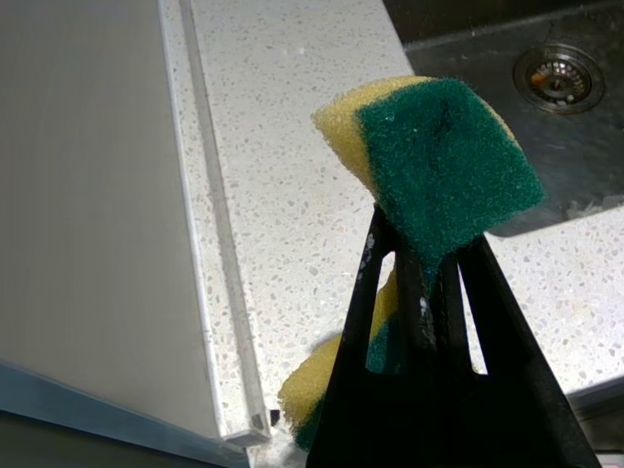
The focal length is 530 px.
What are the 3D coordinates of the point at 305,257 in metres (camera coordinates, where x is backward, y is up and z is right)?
(-0.326, -0.014, -0.003)

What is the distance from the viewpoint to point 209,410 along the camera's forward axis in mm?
254

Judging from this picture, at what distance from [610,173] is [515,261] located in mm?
357

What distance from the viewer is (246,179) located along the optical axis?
1.154 feet

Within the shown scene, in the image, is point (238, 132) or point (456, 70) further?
point (456, 70)

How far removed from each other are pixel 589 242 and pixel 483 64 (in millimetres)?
425

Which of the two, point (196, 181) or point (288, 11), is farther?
point (288, 11)

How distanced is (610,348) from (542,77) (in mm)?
466

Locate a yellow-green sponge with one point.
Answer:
(443, 155)

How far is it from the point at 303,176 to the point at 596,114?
0.450m

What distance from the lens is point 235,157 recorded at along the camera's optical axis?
360 millimetres

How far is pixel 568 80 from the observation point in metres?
0.637

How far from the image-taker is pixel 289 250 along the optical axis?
328 mm

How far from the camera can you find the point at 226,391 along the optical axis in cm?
26.7

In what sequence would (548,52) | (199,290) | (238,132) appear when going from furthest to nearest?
(548,52) > (238,132) > (199,290)

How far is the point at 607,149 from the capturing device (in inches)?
23.14

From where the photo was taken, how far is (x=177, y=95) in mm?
327

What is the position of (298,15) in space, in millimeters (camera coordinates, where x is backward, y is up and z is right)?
(-417, 171, -10)
